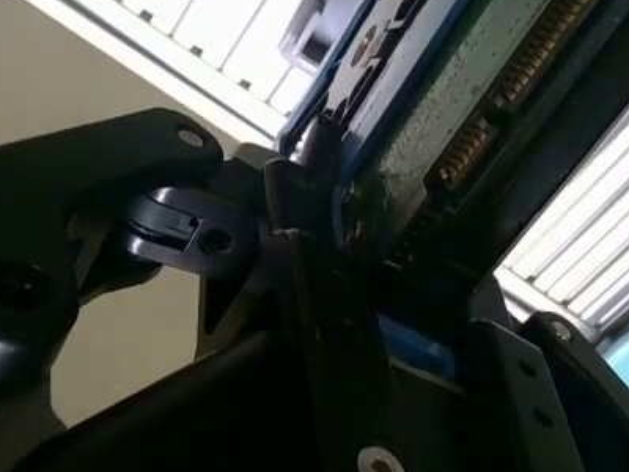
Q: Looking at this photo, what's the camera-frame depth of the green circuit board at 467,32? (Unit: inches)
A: About 4.6 inches.
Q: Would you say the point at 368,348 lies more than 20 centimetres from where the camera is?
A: no
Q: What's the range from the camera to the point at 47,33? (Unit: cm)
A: 126.2 centimetres.
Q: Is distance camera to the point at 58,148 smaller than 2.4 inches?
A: no
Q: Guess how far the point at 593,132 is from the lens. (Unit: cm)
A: Roughly 9.9 centimetres from the viewpoint.
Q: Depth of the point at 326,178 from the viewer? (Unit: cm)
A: That's 13.5 centimetres.
